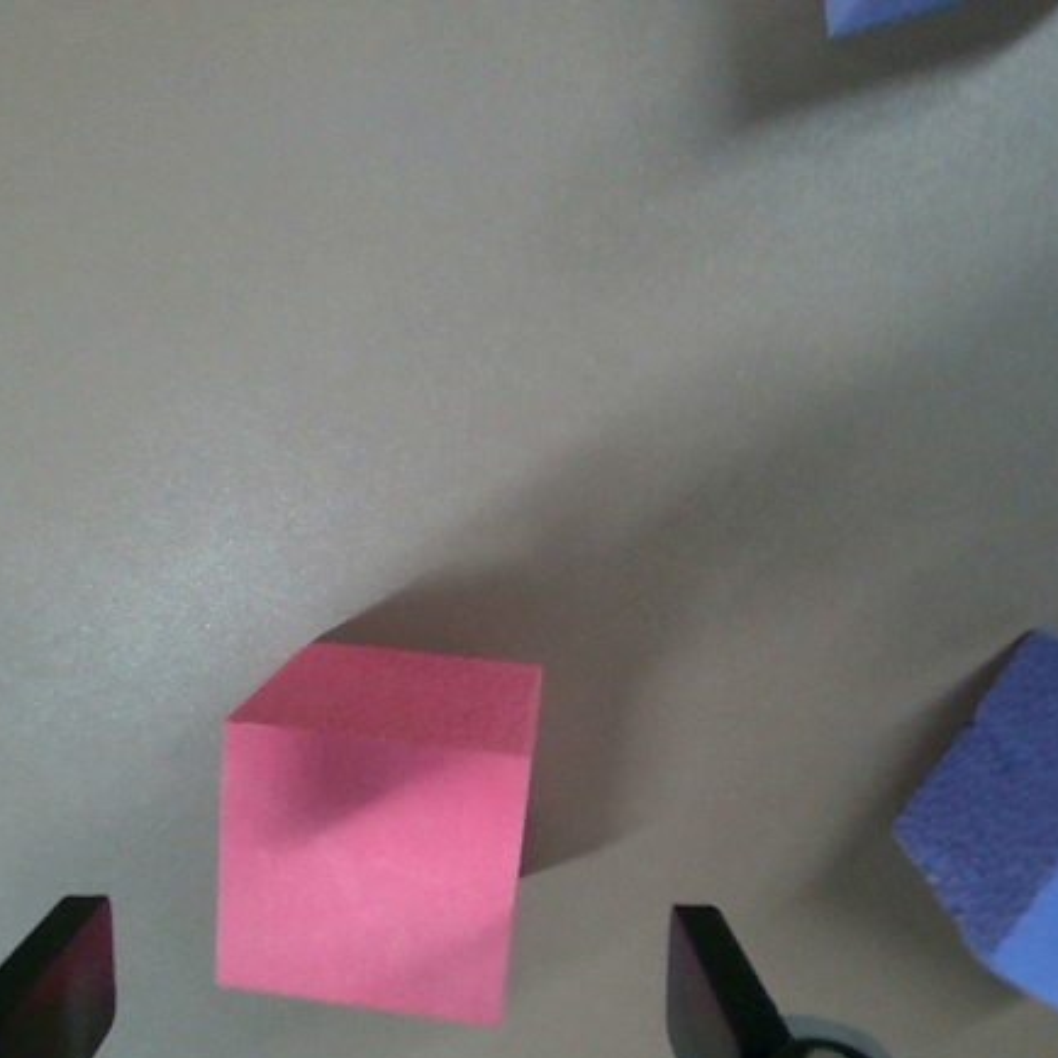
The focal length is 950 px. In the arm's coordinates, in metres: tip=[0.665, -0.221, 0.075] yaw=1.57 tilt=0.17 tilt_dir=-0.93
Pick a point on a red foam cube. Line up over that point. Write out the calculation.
Red foam cube: at (376, 766)
Going straight down, the gripper lands at: (414, 889)
Gap right in the image ~ -0.007 m
Gap up in the image ~ 0.025 m
Image right, in the arm's axes = (cos(yaw), sin(yaw)) = (cos(1.57), sin(1.57)) = (0.001, 1.000)
Image up, in the arm's axes = (-sin(yaw), cos(yaw)) = (-1.000, 0.001)
Move = gap right * image right + gap up * image up = -0.007 * (0.001, 1.000) + 0.025 * (-1.000, 0.001) = (-0.025, -0.007) m
New position = tip + move = (0.665, -0.221) + (-0.025, -0.007) = (0.640, -0.228) m
Length of the move = sqrt((-0.025)**2 + (-0.007)**2) = 0.026 m
Lined up before moving (within 0.02 m)? 0.026 >= 0.02, so no
